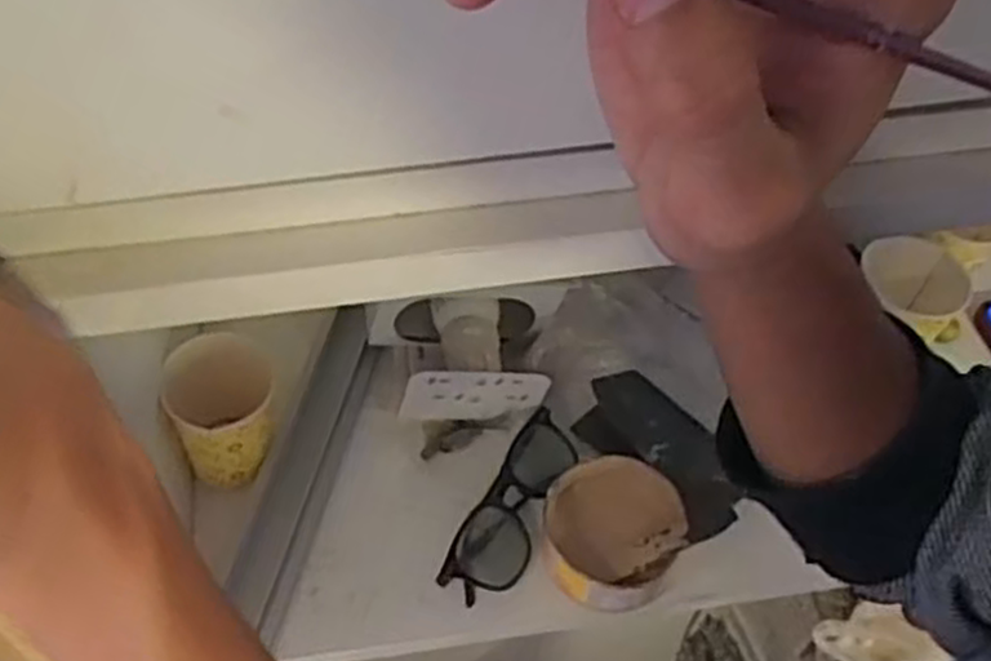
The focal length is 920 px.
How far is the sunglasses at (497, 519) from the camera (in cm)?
59.2
